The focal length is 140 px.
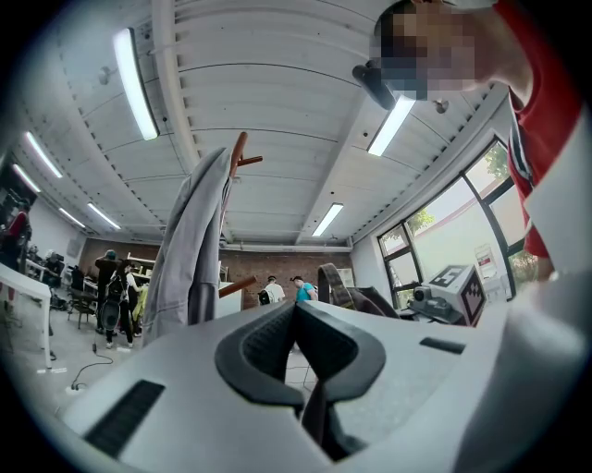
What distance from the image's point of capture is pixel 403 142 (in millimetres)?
1434

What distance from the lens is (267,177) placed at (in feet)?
6.672

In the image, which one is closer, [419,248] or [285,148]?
[285,148]

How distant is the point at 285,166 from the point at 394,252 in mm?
3107

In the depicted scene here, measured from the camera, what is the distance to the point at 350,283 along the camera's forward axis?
373.1 cm

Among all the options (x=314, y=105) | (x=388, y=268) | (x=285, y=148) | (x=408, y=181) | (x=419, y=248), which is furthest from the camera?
(x=388, y=268)

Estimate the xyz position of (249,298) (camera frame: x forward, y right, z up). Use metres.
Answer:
(3.265, -1.186, -1.627)

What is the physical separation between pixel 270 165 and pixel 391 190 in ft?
7.424

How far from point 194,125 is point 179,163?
671 millimetres

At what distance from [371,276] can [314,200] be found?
2.529 m

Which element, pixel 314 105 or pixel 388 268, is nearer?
pixel 314 105

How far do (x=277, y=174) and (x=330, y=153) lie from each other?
31.86 inches

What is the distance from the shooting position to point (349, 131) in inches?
49.38

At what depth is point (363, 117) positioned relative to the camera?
108.7 cm

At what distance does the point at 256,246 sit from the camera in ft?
11.909

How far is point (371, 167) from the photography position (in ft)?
6.135

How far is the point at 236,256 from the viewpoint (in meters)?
3.691

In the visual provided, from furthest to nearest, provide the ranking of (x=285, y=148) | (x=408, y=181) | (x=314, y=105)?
(x=408, y=181) > (x=285, y=148) > (x=314, y=105)

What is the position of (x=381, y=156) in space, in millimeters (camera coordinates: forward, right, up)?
(1676, 1233, 1136)

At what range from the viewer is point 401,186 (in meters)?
2.197

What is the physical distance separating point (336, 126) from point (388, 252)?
317.0 centimetres

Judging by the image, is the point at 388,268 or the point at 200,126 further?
the point at 388,268

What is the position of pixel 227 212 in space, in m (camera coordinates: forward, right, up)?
(2.761, -1.459, 0.468)
